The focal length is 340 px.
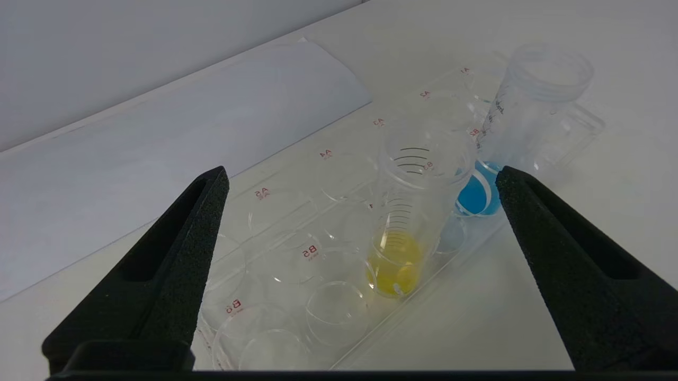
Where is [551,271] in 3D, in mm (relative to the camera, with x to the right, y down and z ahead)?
(57, 22, 90)

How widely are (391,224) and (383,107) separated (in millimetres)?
165

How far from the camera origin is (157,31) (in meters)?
0.258

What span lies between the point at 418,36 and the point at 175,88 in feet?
0.782

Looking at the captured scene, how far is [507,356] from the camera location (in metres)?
0.191

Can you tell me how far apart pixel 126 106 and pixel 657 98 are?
0.473 meters

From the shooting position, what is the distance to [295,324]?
0.625 ft

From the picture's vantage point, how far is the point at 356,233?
222mm

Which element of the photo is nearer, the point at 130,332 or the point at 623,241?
the point at 130,332

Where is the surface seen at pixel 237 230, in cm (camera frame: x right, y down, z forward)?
(-6.3, 2.8, 22.0)

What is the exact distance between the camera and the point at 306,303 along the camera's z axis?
0.197 m

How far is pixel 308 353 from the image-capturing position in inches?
7.18

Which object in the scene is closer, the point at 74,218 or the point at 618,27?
the point at 74,218

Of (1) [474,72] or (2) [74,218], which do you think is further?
(1) [474,72]

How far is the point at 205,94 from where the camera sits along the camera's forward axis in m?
0.281

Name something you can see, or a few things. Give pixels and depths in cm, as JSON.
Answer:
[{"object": "blue-liquid tube", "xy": [519, 132], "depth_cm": 15.5}]

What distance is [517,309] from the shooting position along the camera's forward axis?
20.6cm

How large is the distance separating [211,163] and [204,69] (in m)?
0.104
